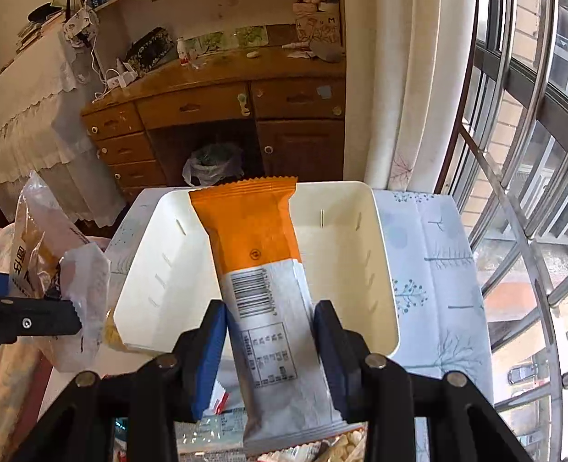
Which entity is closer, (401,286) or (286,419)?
(286,419)

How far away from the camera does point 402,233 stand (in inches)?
16.61

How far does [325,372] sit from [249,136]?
143.7 cm

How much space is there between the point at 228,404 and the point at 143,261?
0.22 meters

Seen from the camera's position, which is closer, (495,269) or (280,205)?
(280,205)

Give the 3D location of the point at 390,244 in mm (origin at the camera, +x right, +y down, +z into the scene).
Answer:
(165, 20, 412)

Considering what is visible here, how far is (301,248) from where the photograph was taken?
0.42m

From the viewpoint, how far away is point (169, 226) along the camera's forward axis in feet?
1.38

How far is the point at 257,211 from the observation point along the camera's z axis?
12.5cm

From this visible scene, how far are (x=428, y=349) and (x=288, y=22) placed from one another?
4.500ft

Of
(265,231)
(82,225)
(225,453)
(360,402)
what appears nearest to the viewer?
(360,402)

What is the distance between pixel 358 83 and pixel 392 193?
0.665 feet

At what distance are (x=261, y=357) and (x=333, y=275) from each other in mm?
295

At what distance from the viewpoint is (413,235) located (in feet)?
1.37

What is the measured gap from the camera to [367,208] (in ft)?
1.22

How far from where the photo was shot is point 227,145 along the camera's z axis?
4.636ft

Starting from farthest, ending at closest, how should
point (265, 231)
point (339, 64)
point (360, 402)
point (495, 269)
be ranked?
1. point (339, 64)
2. point (495, 269)
3. point (265, 231)
4. point (360, 402)

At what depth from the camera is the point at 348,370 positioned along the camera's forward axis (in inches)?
2.95

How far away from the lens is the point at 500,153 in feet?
1.41

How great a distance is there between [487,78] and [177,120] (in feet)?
3.39

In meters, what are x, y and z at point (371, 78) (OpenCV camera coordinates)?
(0.139, -0.238, 0.379)

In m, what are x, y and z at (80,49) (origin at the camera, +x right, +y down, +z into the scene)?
(-0.983, -0.902, 0.888)

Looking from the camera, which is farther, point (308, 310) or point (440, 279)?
point (440, 279)
